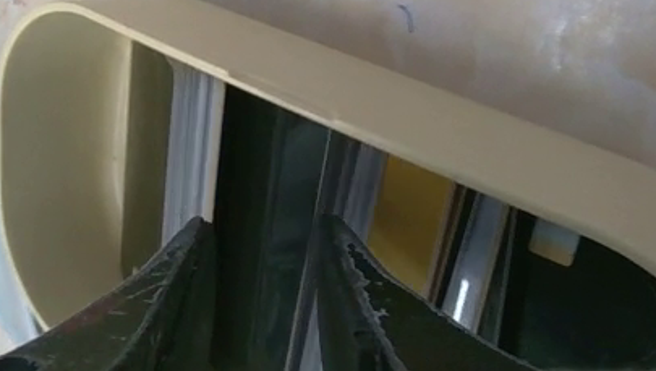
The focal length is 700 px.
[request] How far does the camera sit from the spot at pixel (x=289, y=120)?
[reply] The spot at pixel (x=289, y=120) sits about 146mm away.
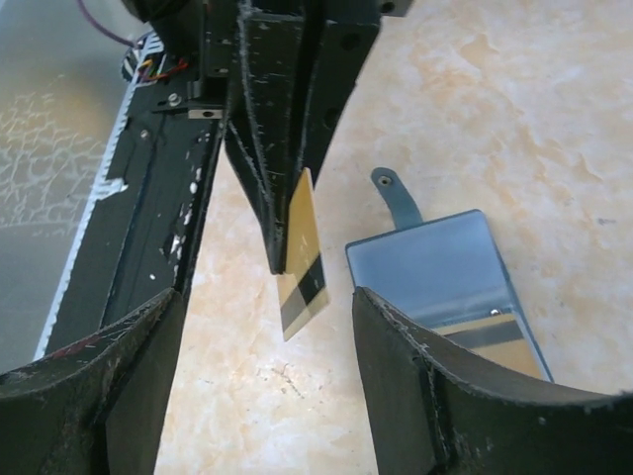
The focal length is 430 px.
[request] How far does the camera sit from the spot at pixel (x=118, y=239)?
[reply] The spot at pixel (x=118, y=239) sits about 396mm away.
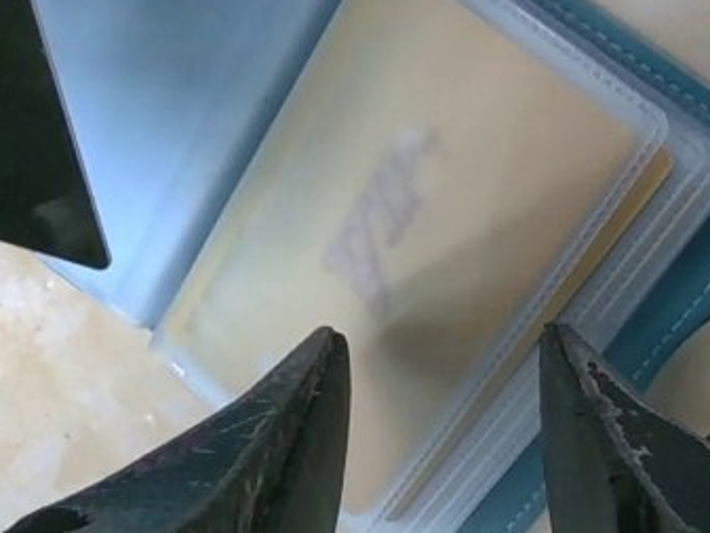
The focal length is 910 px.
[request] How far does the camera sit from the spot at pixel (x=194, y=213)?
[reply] The spot at pixel (x=194, y=213) sits about 175mm away.
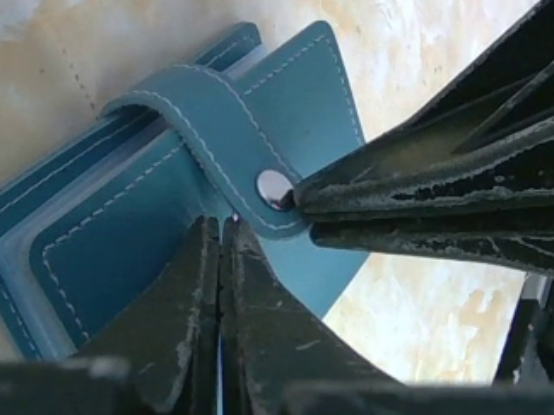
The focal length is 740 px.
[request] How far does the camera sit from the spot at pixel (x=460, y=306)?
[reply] The spot at pixel (x=460, y=306) sits about 326mm away.
